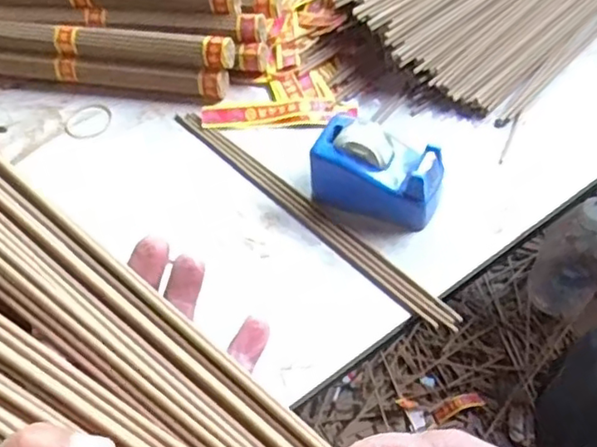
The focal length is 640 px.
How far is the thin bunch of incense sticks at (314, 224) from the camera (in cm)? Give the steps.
Edge pixels: (176, 114), (456, 330)
Real span ≈ 28.8 cm
Apparent span = √((456 − 176)² + (330 − 114)²) = 354 px
Depth = focal length × real span / apparent span = 640 × 28.8 / 354 = 52.1 cm
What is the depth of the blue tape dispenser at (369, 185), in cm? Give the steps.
Edge pixels: (309, 151), (440, 192)
Real span ≈ 10.6 cm
Apparent span = √((440 − 309)² + (192 − 151)²) = 137 px
Depth = focal length × real span / apparent span = 640 × 10.6 / 137 = 49.5 cm
